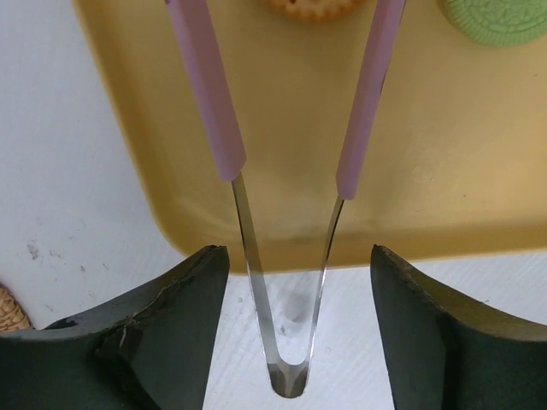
If this photo were placed immediately to the left of another photo, would the green macaron be closer to the join than to this photo's outer edge?
[A] yes [B] no
Answer: [A]
On which side of the green macaron, left or right as the camera sees it, should a brace go so it doesn't tip when the gripper pulls it sideways?
[A] left [B] right
Answer: [A]
Would the yellow tray at [470, 191] be right of centre in a horizontally flipped copy of this image?
[A] no [B] yes
Answer: [A]
